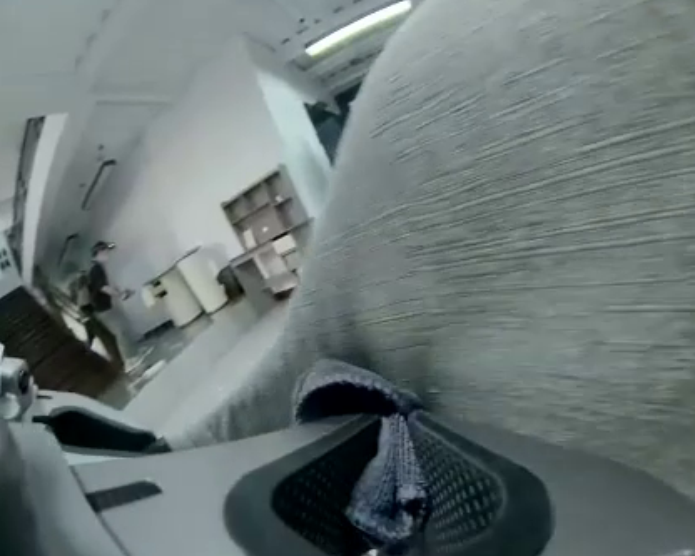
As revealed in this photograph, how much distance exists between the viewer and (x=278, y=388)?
0.491 feet

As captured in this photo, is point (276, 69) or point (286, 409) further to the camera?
point (276, 69)

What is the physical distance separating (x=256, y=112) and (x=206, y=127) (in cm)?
68.4

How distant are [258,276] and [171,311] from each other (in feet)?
4.612

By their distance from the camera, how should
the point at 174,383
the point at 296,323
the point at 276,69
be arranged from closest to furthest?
1. the point at 296,323
2. the point at 174,383
3. the point at 276,69

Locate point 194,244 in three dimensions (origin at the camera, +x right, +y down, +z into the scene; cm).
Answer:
(-200.2, -44.1, 314.8)

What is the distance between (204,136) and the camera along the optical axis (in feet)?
8.355

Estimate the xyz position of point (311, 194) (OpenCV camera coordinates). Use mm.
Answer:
(-390, -877, 2631)

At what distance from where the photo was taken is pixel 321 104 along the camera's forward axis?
2474 mm

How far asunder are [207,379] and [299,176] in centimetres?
206.2

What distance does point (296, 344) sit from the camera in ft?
0.459

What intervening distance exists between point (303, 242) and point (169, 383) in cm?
165.9

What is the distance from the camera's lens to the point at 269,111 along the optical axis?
2.275 m

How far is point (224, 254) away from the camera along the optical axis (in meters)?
3.074

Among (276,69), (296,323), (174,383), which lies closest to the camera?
(296,323)

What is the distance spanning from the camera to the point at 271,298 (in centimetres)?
296.5

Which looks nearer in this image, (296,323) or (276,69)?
(296,323)

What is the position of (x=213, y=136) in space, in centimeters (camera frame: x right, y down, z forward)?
(-152.3, -155.0, 252.0)

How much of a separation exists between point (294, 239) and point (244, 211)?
33.51 inches

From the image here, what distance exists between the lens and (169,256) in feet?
11.073

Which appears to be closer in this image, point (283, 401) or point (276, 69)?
point (283, 401)

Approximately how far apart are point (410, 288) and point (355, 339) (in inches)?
1.60

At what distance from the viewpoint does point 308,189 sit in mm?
2596
